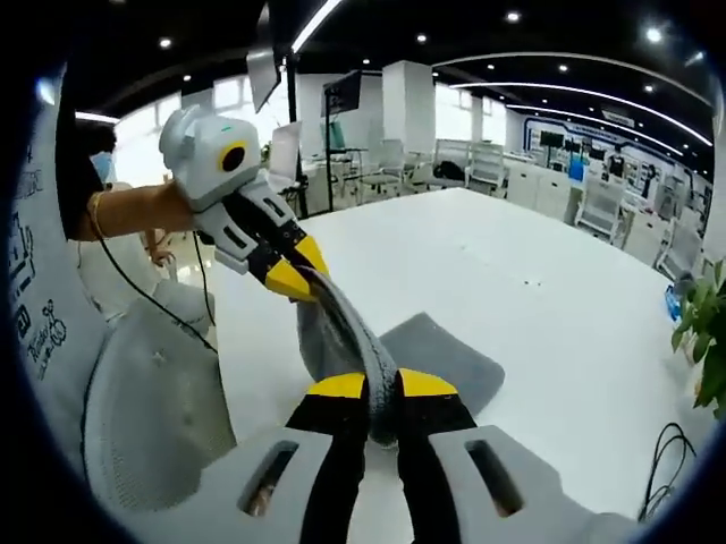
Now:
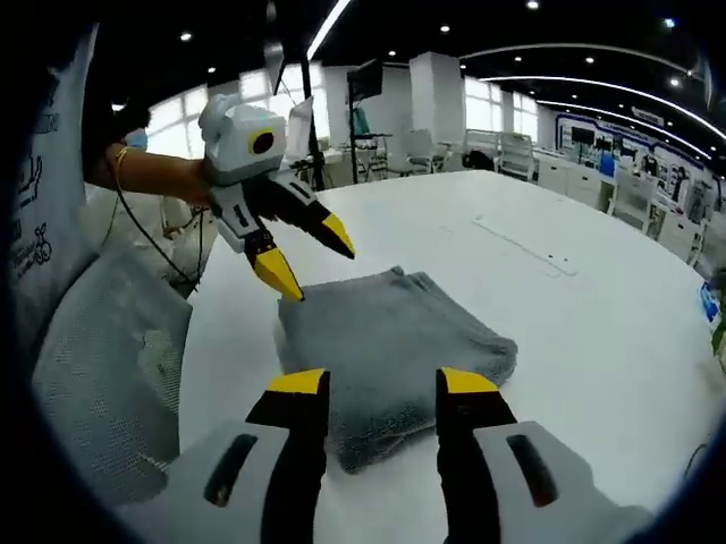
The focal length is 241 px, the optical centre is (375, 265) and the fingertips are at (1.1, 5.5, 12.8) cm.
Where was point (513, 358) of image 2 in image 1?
[500, 379]
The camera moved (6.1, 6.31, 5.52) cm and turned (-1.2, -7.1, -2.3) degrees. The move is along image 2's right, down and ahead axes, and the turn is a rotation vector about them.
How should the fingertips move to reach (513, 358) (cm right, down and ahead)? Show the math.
Same point in image 1: (500, 379)
Lens distortion: too large to triangulate
Depth ~ 17.3 cm
Right of the camera ~ 12.0 cm
Down from the camera ~ 8.2 cm
Offset = (right, down, depth) - fingertips = (12.0, 8.2, 17.3) - (1.1, 5.5, 12.8) = (10.9, 2.7, 4.5) cm
Between the fingers? no
